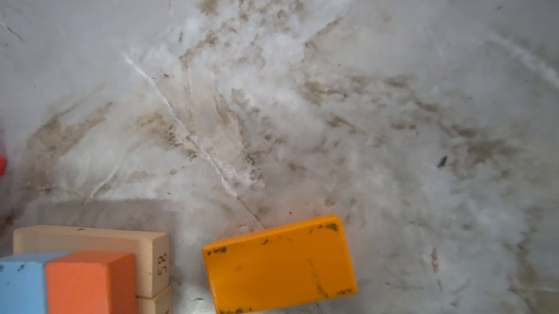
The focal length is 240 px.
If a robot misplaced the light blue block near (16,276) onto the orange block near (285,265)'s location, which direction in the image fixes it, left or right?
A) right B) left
B
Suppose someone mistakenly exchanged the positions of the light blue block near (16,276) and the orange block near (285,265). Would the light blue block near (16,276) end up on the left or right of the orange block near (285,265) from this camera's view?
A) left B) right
B
